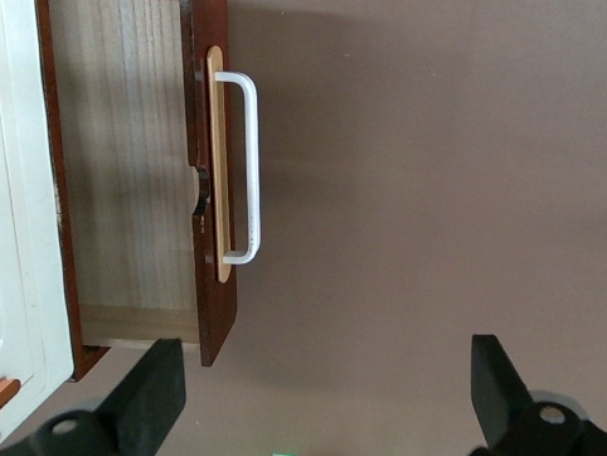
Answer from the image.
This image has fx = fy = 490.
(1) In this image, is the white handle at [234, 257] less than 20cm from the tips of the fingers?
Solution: nope
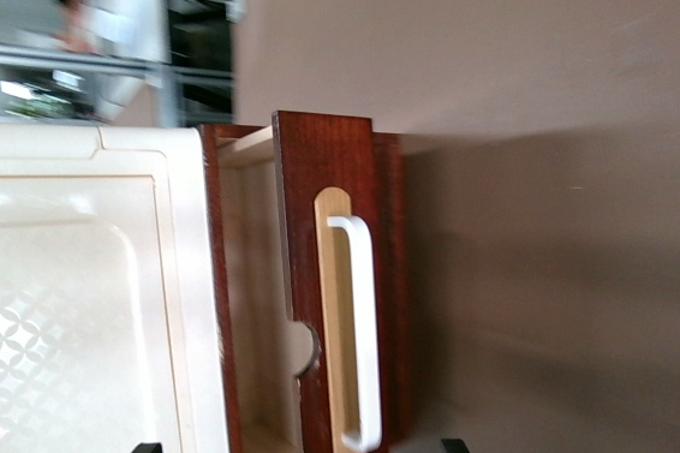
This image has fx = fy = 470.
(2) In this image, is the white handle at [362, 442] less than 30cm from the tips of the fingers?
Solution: yep
